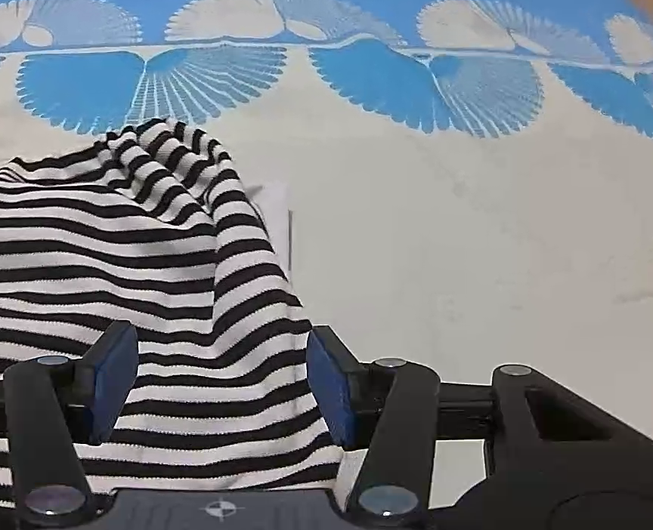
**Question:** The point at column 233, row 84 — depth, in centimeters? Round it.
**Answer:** 49 centimeters

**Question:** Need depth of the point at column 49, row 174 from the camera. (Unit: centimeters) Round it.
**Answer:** 33 centimeters

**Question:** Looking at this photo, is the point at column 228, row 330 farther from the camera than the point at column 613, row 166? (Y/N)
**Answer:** N

